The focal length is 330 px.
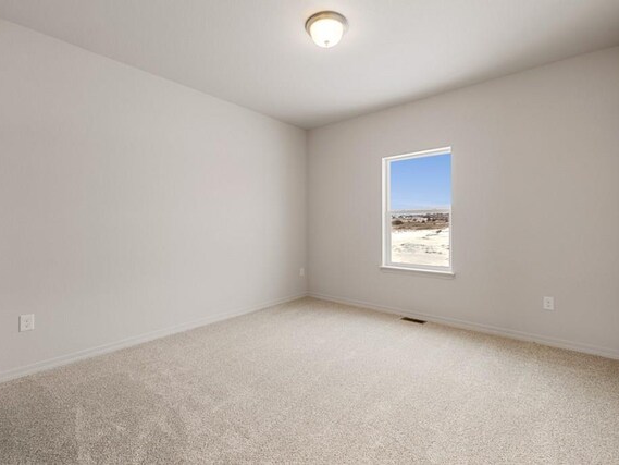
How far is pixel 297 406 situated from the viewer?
76.1 inches

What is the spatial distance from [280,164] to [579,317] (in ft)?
11.7

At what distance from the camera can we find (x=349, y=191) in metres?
4.32

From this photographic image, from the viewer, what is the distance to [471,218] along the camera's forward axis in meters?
3.30

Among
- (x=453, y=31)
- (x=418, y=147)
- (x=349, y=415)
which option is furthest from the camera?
(x=418, y=147)

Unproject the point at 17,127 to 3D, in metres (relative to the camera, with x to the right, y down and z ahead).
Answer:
(-2.07, -0.74, 2.36)

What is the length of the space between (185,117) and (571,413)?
3834mm

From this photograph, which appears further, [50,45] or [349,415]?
[50,45]

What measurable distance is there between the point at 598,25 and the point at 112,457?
3.96m

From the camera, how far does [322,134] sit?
15.2 ft

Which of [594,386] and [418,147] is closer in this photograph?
[594,386]

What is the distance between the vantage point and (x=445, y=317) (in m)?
3.50

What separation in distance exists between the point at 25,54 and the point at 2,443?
249 cm

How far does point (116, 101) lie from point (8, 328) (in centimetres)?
193

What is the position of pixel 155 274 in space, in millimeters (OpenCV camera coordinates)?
(-1474, 405, 3150)

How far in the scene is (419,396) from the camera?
2027mm

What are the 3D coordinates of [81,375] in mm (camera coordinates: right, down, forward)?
(-1630, 1018, 2364)

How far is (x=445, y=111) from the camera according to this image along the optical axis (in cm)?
344

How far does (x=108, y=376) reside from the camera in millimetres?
2343

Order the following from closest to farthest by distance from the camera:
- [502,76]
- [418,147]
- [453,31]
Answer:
1. [453,31]
2. [502,76]
3. [418,147]

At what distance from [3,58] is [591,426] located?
4276 mm

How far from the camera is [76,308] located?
2641 mm
